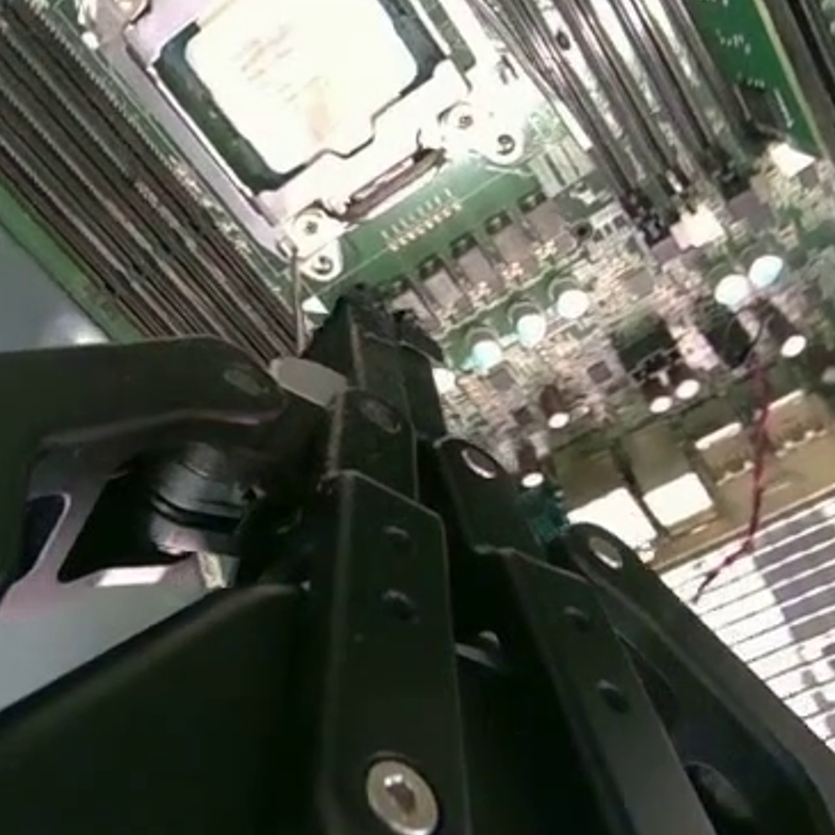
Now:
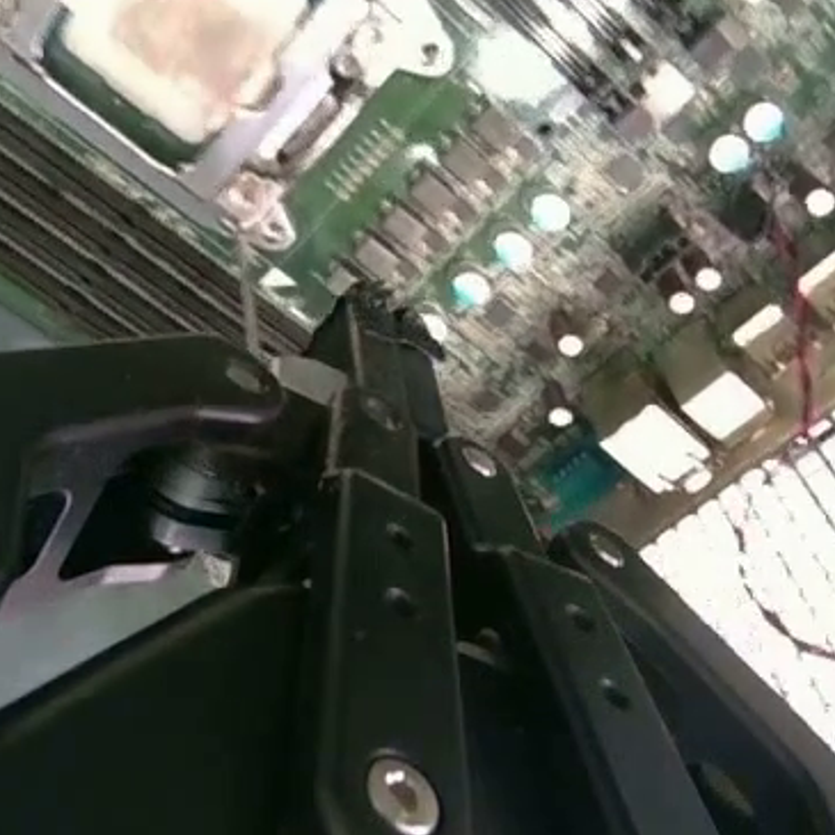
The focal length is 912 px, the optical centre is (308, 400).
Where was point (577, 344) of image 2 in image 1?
[563, 420]
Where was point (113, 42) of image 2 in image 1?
[231, 65]
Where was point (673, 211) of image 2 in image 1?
[669, 324]
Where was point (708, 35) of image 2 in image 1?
[744, 190]
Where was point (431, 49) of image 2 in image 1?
[506, 140]
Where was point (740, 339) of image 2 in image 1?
[700, 444]
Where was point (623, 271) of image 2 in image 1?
[616, 366]
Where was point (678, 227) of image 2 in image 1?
[671, 339]
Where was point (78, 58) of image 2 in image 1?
[192, 69]
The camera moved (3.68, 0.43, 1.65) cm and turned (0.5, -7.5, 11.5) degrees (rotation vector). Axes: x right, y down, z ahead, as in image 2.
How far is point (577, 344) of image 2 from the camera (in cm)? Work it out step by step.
Same point in image 1: (563, 420)
Lens distortion: small
With the camera's turn undone = (563, 420) rotated by (-0.5, 7.5, -11.5) degrees = (696, 363)
Parallax in x = 696 - 577 = 119 px
Pixels from centre = 696 - 308 = 388 px
Depth = (focal length * move right - pixels from centre * move ahead) / parallax = (912 * 3.68 - 388 * 1.65) / 119 = (3356.16 - 640.2) / 119 = 2715.96 / 119 = 22.8 cm
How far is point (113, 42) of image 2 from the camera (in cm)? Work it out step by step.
Same point in image 1: (231, 65)
Lens distortion: small
With the camera's turn undone = (231, 65) rotated by (-0.5, 7.5, -11.5) degrees = (286, 86)
Parallax in x = 286 - 113 = 173 px
Pixels from centre = 286 - 308 = -22 px
Depth = (focal length * move right - pixels from centre * move ahead) / parallax = (912 * 3.68 - (-22) * 1.65) / 173 = (3356.16 - (-36.3)) / 173 = 3392.46 / 173 = 19.6 cm
